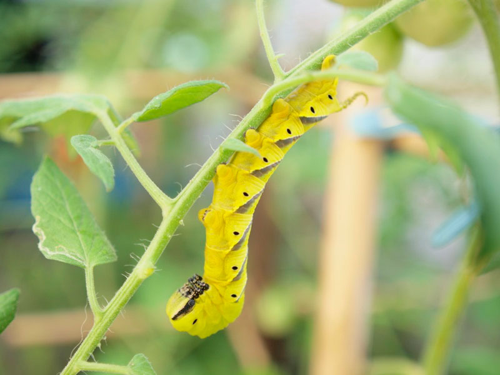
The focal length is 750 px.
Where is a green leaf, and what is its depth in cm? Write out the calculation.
Position in the image: (66, 221)
Opposite edges: (37, 171), (92, 266)
Size in pixels = √((92 - 37)² + (266 - 171)²) = 110 px
Real size ≈ 3.0 cm
Distance = focal length × real size / size in pixels = 750 × 3.0 / 110 = 20.5 cm
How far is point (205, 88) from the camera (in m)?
0.20
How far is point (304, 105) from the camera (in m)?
0.24
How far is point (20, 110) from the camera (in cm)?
21.7
